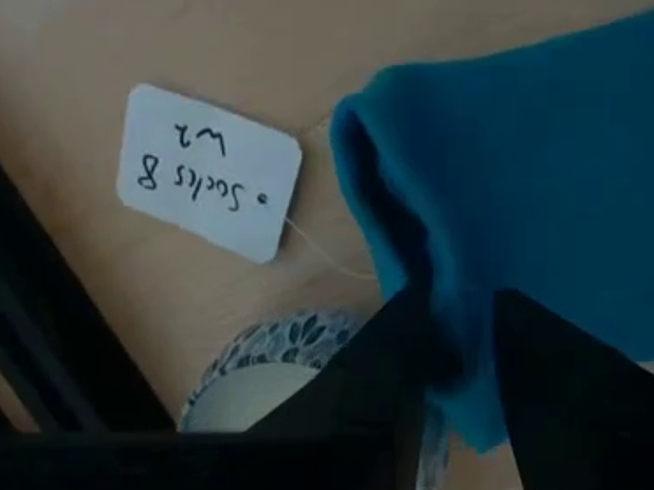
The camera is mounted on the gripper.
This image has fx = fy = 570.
Of the paper label and the teal cloth, the camera is farther from the paper label.
For the paper label, the width is 0.032 m.
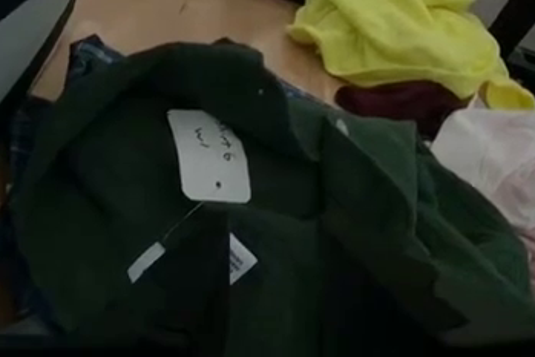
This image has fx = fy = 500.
For the white tag, the width is 0.030 m.
